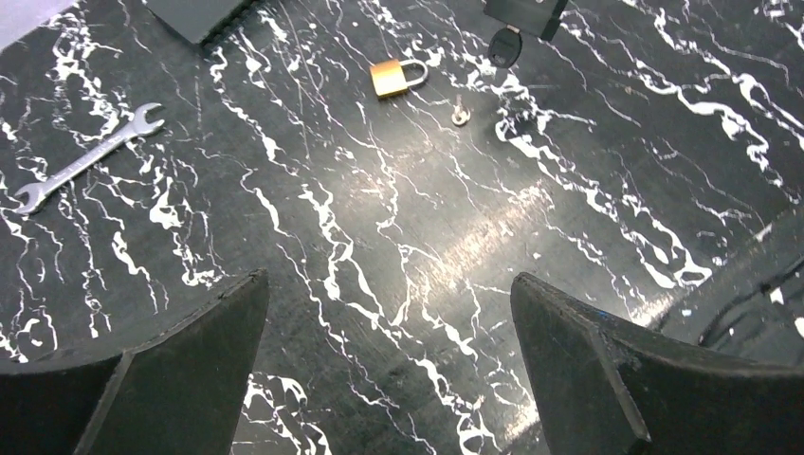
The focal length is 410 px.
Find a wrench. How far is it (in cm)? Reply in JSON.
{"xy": [137, 128], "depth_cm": 43.9}
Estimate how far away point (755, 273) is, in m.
0.325
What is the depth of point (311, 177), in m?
0.399
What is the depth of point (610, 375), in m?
0.082
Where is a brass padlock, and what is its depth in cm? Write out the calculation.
Location: (392, 84)
Edges: (373, 83), (427, 68)
Span in pixels = √((427 - 373)² + (83 - 68)²) = 56 px
True span ≈ 6.0 cm
Distance = focal length · true span / span in pixels = 410 · 6.0 / 56 = 43.9 cm
